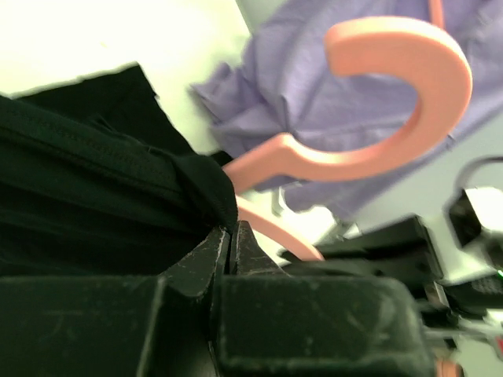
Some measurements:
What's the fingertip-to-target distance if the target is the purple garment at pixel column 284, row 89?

The gap is 0.335 m.

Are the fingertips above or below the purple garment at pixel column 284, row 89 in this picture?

The fingertips appear below the purple garment at pixel column 284, row 89 in the picture.

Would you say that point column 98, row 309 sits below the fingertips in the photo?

Yes.

